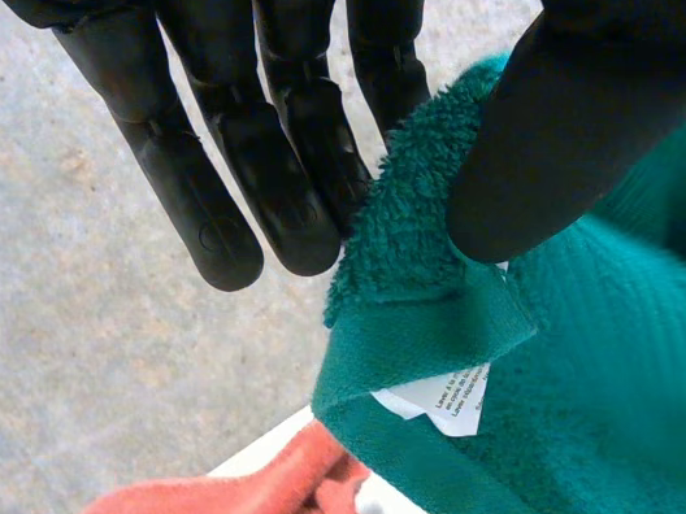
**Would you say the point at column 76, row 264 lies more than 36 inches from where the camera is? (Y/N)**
N.

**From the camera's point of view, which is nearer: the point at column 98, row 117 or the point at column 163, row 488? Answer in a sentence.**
Comparing how far the point at column 98, row 117 and the point at column 163, row 488 are from the camera, the nearer is the point at column 163, row 488.

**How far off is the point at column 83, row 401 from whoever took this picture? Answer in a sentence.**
The camera depth at the point at column 83, row 401 is 24.4 inches.

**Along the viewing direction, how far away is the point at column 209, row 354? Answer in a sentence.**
The estimated depth of the point at column 209, row 354 from the camera is 25.8 inches.

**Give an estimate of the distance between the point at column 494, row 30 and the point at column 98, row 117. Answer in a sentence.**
The distance separating the point at column 494, row 30 and the point at column 98, row 117 is roughly 21.6 inches.

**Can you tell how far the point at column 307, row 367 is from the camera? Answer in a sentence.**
The point at column 307, row 367 appears at a camera distance of 27.1 inches.

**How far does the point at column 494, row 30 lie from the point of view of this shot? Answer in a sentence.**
Looking through the camera, the point at column 494, row 30 is about 29.2 inches away.

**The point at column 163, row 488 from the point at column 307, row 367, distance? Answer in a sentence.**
In the real scene, the point at column 163, row 488 and the point at column 307, row 367 are separated by 13.8 inches, point to point.

